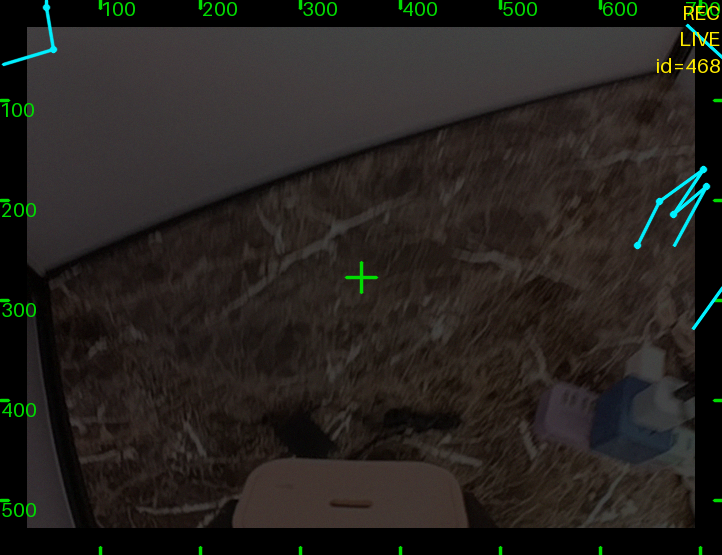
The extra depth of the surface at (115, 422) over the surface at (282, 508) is 33.0 cm.
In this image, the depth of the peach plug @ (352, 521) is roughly 7.8 cm.
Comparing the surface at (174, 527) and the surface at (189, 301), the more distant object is the surface at (189, 301).
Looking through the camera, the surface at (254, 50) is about 42.0 cm away.
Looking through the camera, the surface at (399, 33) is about 48.1 cm away.
